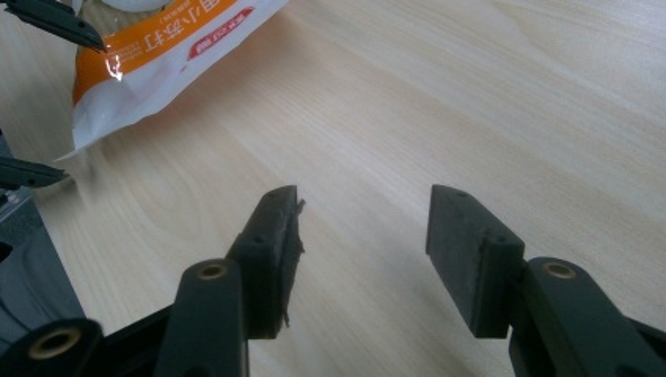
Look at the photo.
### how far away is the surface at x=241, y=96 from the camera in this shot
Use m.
0.20m

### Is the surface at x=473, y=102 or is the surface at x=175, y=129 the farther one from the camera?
The surface at x=175, y=129

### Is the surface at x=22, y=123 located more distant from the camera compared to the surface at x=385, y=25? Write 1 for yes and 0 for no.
1

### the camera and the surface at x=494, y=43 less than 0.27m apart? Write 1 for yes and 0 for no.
1

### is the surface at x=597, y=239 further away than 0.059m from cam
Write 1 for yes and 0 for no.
1

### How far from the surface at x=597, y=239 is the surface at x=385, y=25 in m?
0.15m

